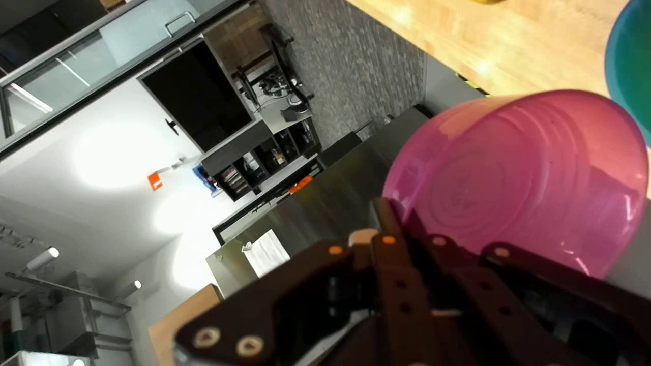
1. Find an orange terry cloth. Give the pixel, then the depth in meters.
There isn't an orange terry cloth in this view.
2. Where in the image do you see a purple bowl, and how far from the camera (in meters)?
<519, 178>, 0.20 metres
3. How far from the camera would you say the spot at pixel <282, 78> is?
4.80 metres.
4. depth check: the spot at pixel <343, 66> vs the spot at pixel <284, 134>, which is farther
The spot at pixel <284, 134>.
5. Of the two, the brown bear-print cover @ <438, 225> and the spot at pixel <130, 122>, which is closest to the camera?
There isn't a brown bear-print cover in this view.
